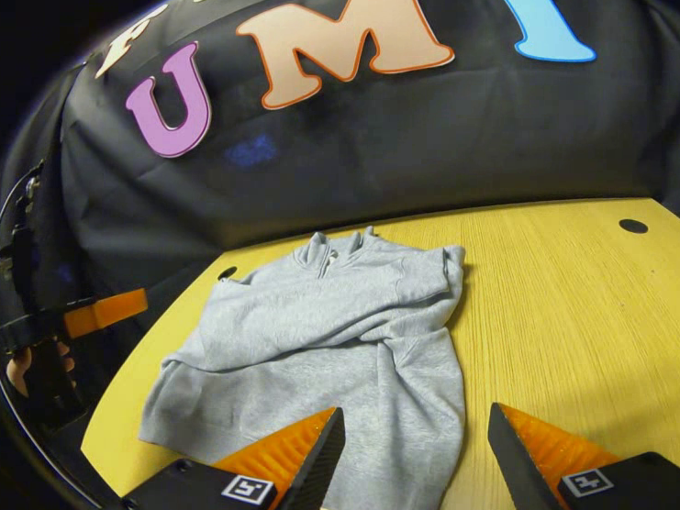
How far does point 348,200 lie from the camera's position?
63.8 cm

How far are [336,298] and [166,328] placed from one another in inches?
18.61

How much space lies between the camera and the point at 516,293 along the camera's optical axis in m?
0.299

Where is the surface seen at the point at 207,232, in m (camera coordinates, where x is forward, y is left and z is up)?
(0.783, 0.381, 0.081)

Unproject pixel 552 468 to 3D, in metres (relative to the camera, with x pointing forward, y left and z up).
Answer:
(0.053, -0.066, -0.081)

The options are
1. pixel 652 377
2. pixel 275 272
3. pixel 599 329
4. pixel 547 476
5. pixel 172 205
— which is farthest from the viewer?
pixel 172 205

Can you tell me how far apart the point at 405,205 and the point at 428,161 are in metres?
0.118

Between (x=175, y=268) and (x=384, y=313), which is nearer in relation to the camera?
(x=384, y=313)

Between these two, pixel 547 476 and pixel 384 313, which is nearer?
pixel 547 476

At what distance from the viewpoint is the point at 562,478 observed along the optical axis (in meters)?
0.044

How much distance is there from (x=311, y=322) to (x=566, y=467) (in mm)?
297

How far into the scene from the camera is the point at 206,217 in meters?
0.750

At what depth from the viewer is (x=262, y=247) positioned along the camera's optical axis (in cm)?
75.2

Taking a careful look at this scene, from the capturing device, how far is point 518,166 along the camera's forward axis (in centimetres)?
46.6

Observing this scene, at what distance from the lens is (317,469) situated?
85 mm

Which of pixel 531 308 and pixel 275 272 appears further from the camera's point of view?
pixel 275 272

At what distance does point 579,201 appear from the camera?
1.449ft

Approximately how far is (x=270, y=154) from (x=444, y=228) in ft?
1.378

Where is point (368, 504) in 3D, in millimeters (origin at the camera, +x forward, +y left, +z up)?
(141, -4, -204)

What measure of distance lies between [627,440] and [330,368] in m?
0.297

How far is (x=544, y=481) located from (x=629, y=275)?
1.158 feet

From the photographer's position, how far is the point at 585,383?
160mm

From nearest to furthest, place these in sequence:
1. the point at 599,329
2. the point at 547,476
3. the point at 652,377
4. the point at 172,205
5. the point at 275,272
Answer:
the point at 547,476 → the point at 652,377 → the point at 599,329 → the point at 275,272 → the point at 172,205
